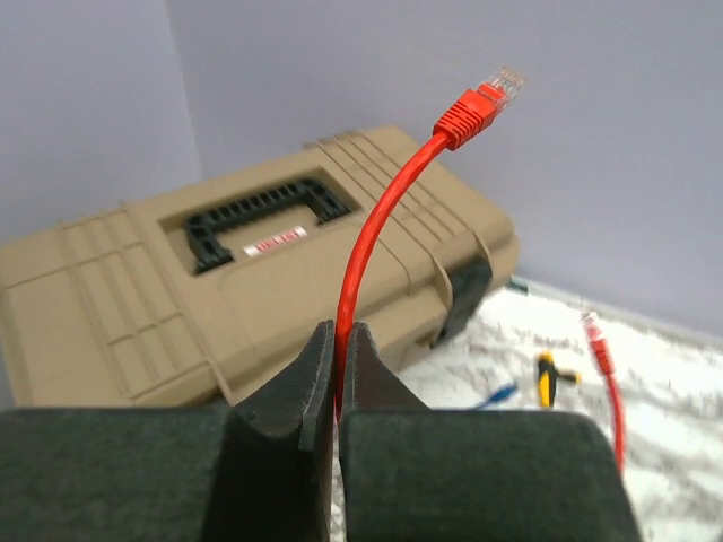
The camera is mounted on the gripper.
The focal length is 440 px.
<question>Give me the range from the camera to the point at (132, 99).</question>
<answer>About 20.3 in.</answer>
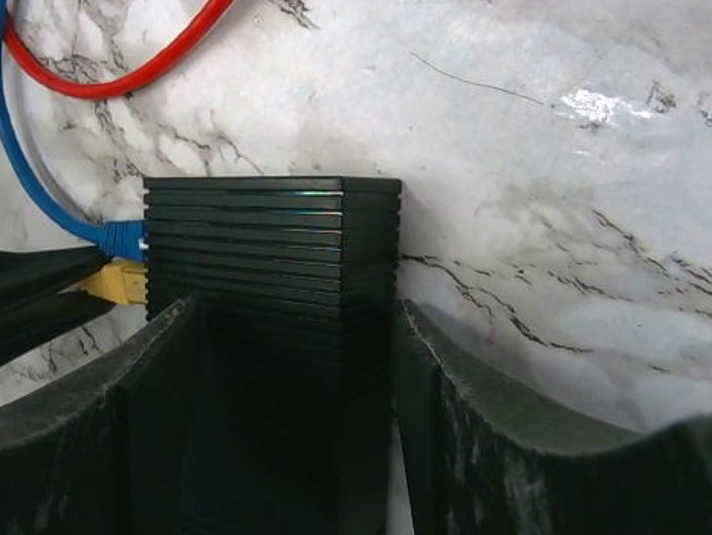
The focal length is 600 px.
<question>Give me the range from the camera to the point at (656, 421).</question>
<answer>About 5.0 in.</answer>
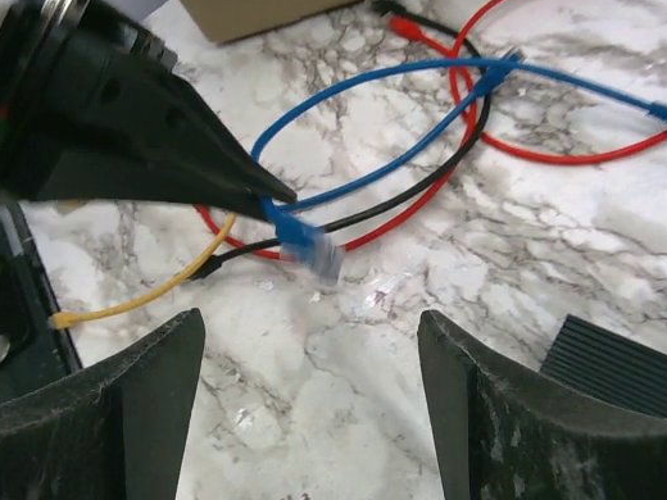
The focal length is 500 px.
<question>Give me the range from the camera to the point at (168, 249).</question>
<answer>About 16.7 in.</answer>
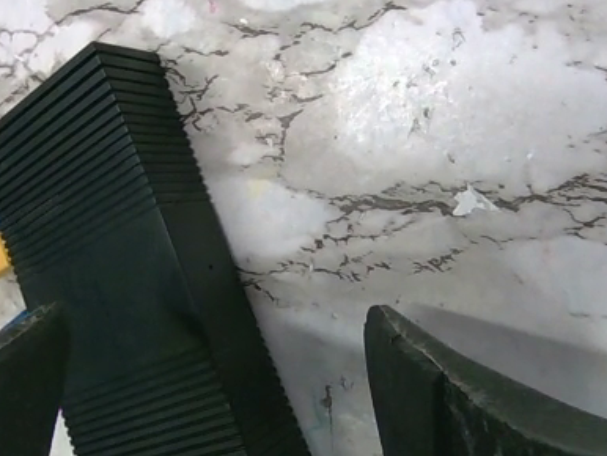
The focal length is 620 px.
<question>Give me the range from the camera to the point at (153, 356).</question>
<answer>About 6.5 in.</answer>
